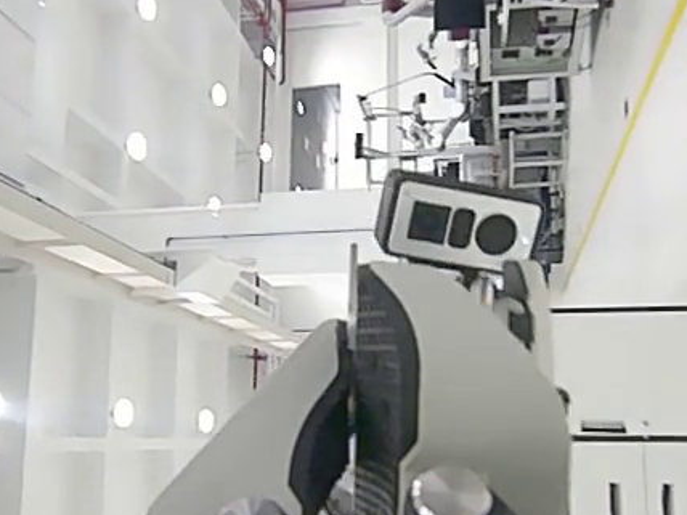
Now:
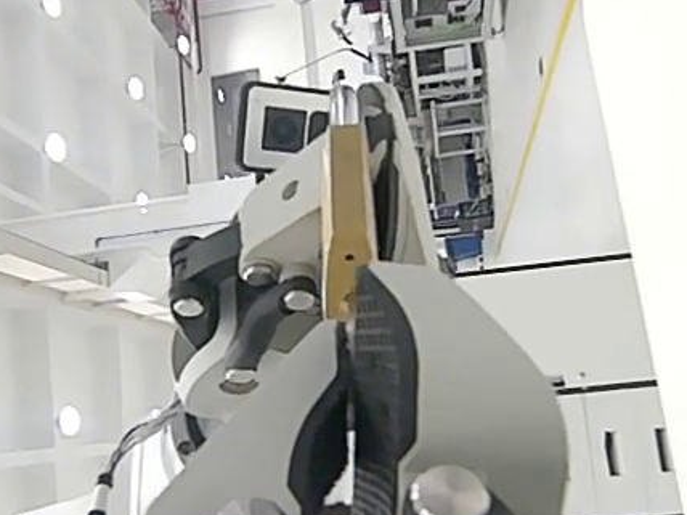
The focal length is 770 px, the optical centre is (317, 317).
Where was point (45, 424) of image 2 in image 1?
[100, 413]
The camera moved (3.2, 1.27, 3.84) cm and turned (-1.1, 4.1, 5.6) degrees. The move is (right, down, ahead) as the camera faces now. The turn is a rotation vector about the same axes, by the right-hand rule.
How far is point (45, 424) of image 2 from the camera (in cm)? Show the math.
In image 1: (100, 413)
Lens distortion: small
With the camera's turn undone = (100, 413) rotated by (1.1, -4.1, -5.6) degrees = (50, 424)
Shift in x = 50 - 45 = 5 px, too small to triangulate
Estimated depth ~ 512.5 cm
